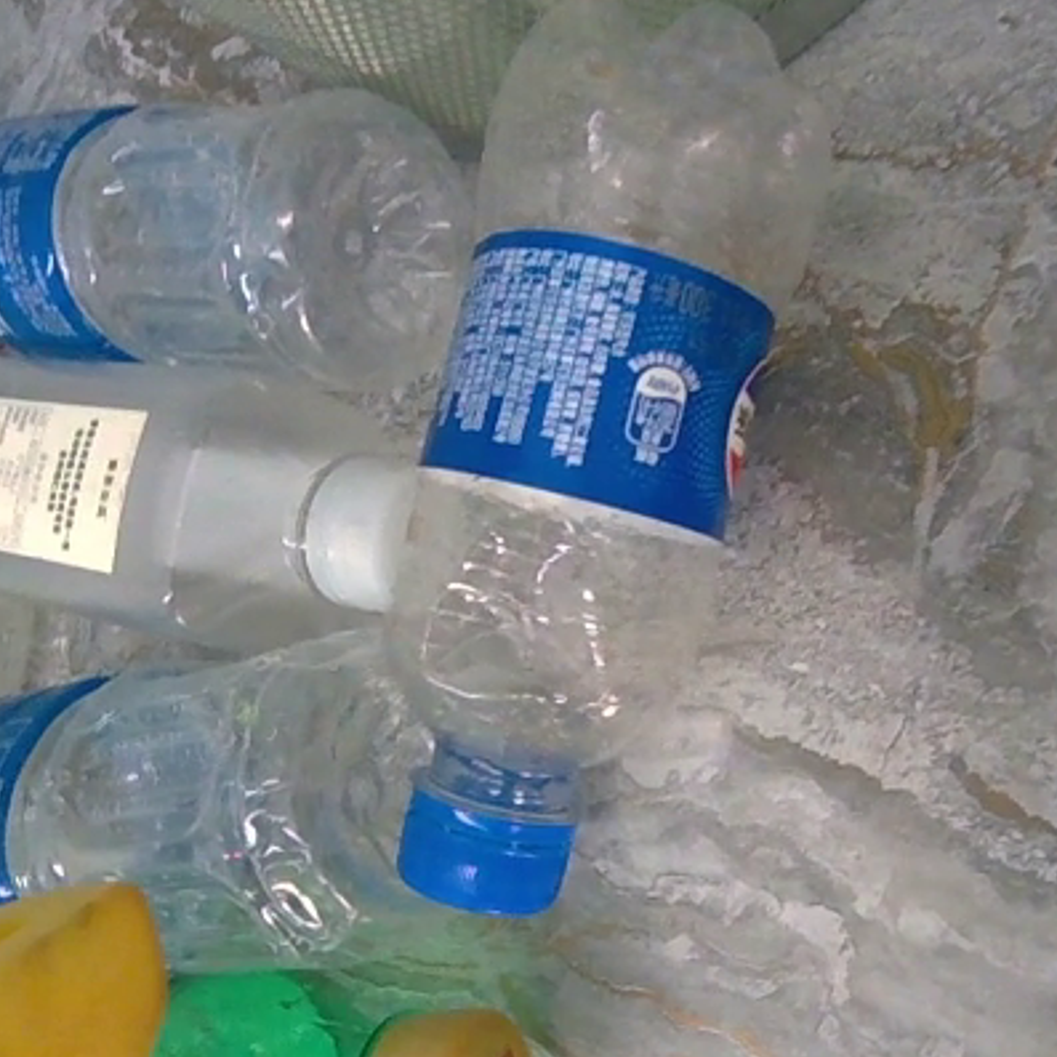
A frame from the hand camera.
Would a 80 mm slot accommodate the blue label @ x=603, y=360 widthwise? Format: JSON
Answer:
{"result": true}
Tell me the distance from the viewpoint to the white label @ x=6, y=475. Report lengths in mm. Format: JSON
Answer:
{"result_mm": 223}
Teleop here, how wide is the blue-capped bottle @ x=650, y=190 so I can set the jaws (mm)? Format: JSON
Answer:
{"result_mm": 51}
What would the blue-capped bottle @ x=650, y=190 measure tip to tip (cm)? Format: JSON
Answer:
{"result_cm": 13.3}
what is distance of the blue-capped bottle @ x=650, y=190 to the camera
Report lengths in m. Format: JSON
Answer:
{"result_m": 0.166}
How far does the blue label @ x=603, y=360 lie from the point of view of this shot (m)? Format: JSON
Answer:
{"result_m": 0.163}
